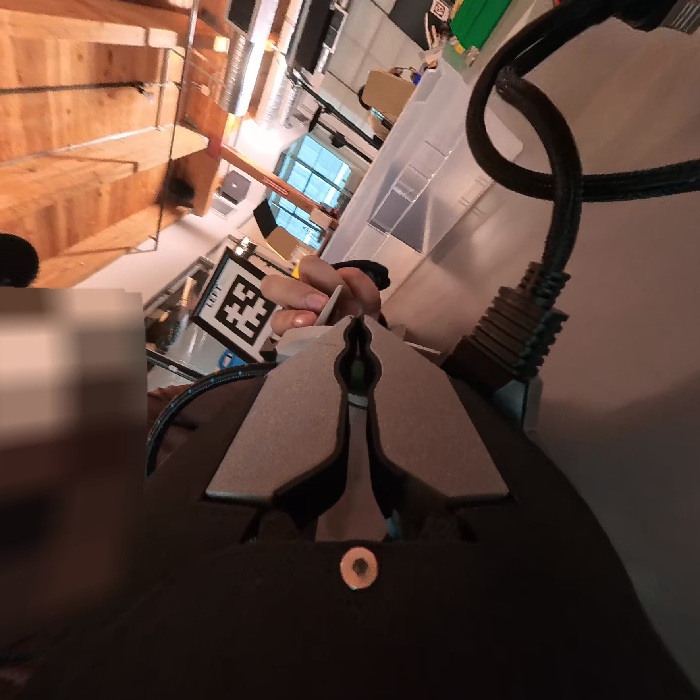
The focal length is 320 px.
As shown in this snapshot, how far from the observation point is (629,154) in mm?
157

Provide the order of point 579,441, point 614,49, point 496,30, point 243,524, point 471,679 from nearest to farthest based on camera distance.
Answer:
point 471,679
point 243,524
point 579,441
point 614,49
point 496,30

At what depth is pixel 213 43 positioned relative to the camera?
12.291ft

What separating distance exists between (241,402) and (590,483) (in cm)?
11.1

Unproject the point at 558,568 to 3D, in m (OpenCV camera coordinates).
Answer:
(0.035, 0.037, 0.053)

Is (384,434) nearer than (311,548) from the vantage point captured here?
No

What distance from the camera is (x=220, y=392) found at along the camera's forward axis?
1.614ft

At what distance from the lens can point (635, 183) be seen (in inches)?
3.26

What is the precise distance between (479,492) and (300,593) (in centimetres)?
3.8

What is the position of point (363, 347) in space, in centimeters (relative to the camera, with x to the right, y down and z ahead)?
(0.5, -0.1, 12.3)

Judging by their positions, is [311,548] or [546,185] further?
[546,185]

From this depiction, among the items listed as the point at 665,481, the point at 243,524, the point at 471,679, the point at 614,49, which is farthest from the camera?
the point at 614,49

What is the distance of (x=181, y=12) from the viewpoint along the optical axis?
3.67 metres

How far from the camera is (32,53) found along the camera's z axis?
252.3 centimetres

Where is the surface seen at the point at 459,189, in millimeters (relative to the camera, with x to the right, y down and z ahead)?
(106, -155, 307)

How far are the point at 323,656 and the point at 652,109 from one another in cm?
25.5

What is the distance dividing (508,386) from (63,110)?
4.53m

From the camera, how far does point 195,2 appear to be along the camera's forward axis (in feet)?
9.82

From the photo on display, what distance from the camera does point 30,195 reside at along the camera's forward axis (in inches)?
107.84

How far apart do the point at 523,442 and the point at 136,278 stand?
523.9cm

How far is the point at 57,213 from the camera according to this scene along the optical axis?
3509 millimetres

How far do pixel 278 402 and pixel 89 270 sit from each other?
5.04 m

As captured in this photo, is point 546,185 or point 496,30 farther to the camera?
point 496,30
